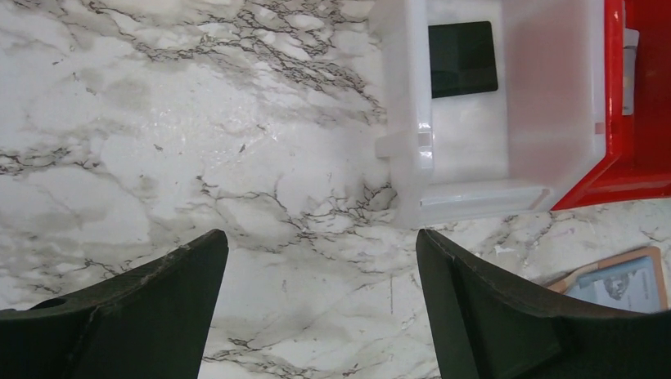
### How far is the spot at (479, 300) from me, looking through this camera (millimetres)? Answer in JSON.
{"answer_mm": 86}

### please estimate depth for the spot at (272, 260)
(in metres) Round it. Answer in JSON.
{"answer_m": 0.26}

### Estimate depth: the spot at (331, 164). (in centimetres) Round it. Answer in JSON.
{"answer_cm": 26}

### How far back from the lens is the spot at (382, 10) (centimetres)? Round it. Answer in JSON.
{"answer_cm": 25}

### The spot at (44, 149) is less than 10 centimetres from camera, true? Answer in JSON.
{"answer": false}

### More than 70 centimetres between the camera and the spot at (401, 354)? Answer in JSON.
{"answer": false}

